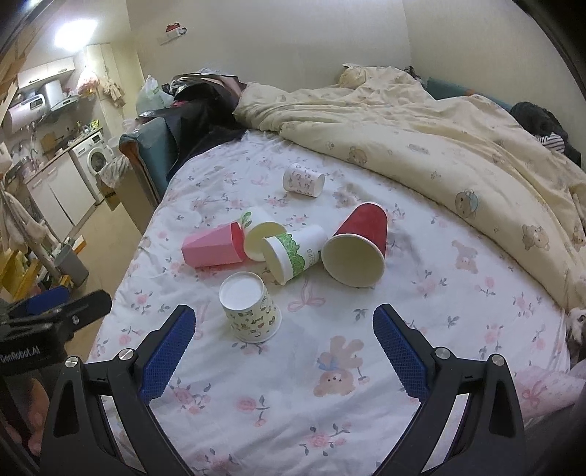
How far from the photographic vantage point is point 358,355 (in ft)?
0.753

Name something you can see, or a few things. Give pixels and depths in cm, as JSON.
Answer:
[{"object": "red cup", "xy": [357, 244], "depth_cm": 26.7}, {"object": "pink cup", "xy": [214, 246], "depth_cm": 33.1}, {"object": "cream duvet", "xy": [439, 132], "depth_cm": 49.9}, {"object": "patterned paper cup", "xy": [250, 309], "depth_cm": 22.9}, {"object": "green-banded white cup", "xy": [295, 252], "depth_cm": 29.5}, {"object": "small patterned cup", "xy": [304, 180], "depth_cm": 45.4}]

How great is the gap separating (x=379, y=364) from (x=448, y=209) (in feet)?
1.083

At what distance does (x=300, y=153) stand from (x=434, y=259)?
0.497 metres

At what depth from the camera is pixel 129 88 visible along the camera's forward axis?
2021 millimetres

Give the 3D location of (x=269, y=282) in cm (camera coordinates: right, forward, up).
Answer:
(-2.2, 33.4, -5.8)

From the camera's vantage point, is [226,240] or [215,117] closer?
[226,240]

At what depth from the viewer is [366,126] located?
53.0 centimetres

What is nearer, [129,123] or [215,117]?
[129,123]

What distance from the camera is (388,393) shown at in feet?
0.599

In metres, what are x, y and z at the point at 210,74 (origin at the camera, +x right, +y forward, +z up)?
(-0.447, 1.028, 1.026)

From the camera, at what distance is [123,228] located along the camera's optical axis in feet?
4.785

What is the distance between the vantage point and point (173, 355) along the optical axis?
0.082m

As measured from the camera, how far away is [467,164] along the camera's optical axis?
0.356m

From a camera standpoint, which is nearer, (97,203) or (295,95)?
(295,95)

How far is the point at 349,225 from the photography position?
0.296m

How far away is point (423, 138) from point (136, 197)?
107.2cm

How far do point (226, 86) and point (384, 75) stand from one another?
92.3 cm
